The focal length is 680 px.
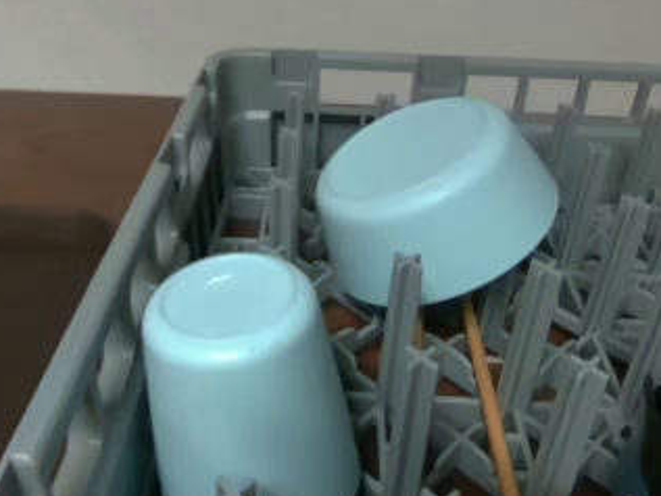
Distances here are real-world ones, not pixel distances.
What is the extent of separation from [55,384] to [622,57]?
0.551 meters

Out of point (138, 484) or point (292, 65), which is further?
point (292, 65)

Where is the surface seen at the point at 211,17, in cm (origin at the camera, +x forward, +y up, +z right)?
(56.9, 20.0, -10.3)

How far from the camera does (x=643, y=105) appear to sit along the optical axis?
429 mm

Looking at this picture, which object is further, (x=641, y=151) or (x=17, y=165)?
(x=17, y=165)

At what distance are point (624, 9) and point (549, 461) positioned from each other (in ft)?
1.477

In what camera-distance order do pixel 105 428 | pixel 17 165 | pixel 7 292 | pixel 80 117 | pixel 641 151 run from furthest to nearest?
pixel 80 117 > pixel 17 165 > pixel 641 151 > pixel 7 292 > pixel 105 428

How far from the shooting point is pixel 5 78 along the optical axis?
60.2 cm

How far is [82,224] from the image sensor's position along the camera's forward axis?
0.416 meters

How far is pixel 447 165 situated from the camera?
0.286 m

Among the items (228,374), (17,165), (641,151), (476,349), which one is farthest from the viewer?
(17,165)

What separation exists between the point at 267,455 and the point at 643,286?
25.2 centimetres

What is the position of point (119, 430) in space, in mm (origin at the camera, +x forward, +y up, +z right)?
(229, -61, -71)

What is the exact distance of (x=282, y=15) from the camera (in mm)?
567

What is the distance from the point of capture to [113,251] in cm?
24.5

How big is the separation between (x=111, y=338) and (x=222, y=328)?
0.054 m

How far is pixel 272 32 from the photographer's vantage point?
0.575 meters

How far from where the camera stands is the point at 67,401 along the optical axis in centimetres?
19.0

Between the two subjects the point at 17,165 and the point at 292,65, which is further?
the point at 17,165

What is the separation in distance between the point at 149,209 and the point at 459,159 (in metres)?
0.130

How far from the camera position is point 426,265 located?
288 millimetres

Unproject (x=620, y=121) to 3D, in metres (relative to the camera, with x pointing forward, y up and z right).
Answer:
(0.426, 0.079, 0.181)

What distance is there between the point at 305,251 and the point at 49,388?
0.729 feet
